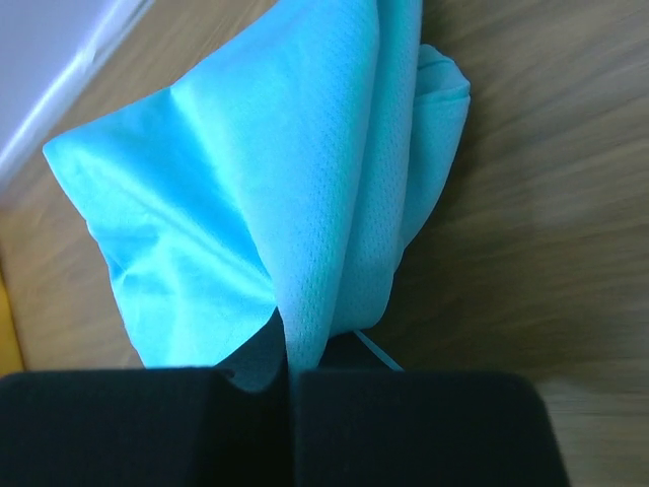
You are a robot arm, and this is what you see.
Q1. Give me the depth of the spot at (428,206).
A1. Its depth is about 0.136 m.

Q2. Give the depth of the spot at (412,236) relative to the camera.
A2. 0.139 m from the camera.

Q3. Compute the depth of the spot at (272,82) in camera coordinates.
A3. Close to 0.141 m.

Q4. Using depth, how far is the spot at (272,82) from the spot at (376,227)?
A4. They're about 0.069 m apart.

